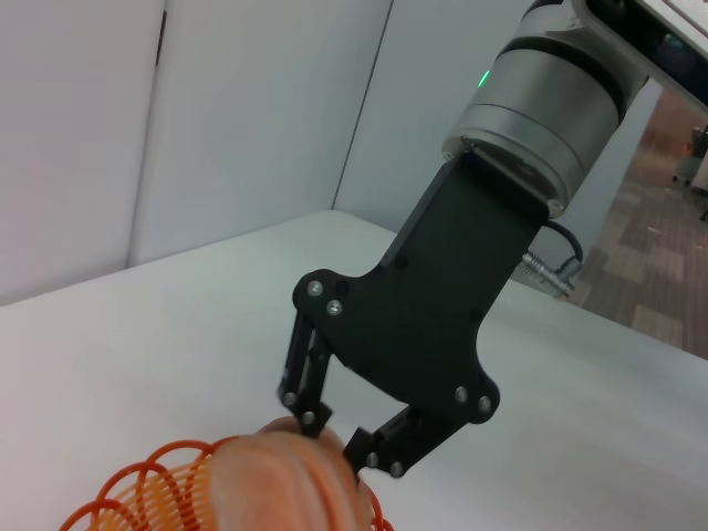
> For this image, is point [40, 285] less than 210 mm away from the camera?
nope
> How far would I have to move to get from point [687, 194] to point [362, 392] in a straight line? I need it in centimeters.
558.1 cm
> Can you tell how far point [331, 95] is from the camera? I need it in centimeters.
77.5 cm
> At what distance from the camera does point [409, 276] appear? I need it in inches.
8.2 in
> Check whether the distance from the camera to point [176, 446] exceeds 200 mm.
yep
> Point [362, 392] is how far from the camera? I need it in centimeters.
49.6 cm
